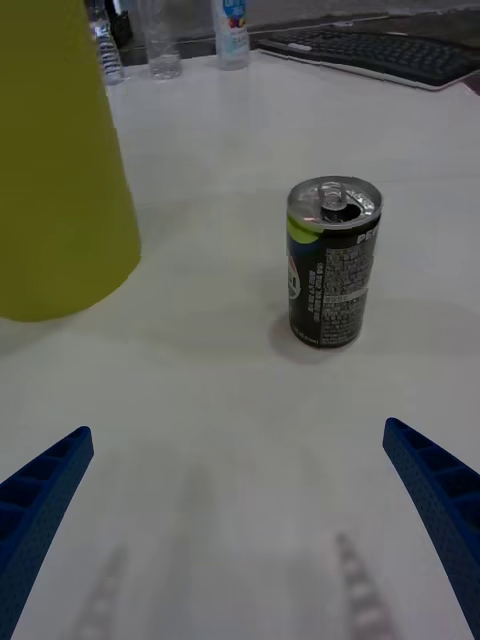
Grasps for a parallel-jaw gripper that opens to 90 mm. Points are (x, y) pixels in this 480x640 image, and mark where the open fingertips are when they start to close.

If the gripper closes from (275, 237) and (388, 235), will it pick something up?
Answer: Yes

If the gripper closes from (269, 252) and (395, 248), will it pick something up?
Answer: Yes

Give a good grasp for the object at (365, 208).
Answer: [[270, 242], [395, 246]]

